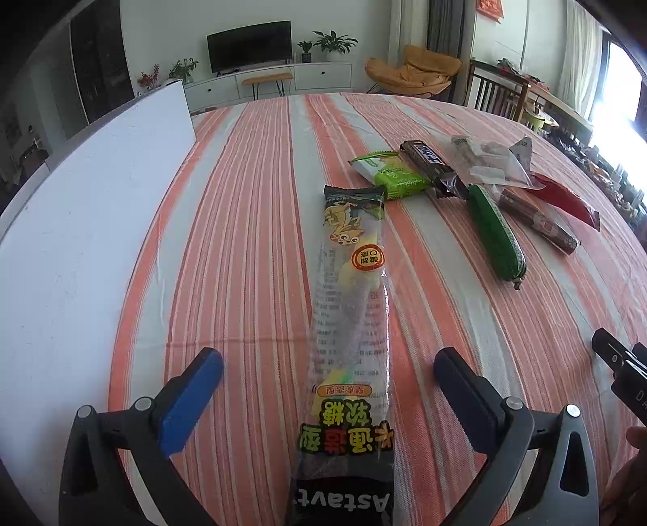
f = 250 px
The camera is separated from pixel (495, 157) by 19.8 cm.
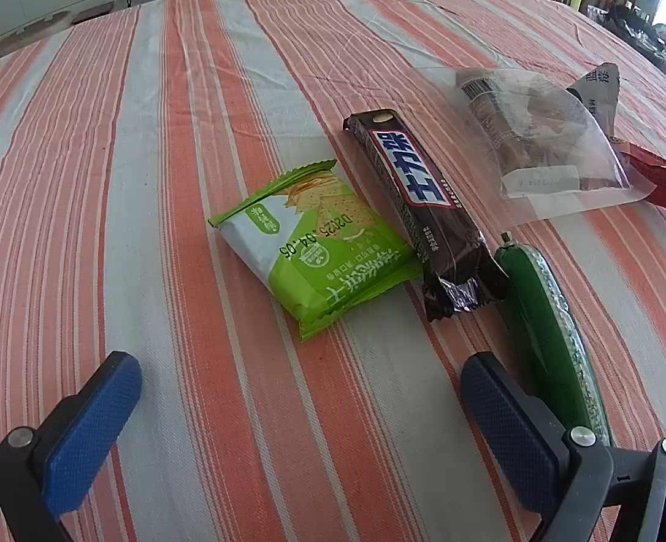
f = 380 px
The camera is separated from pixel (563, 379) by 9.4 cm.
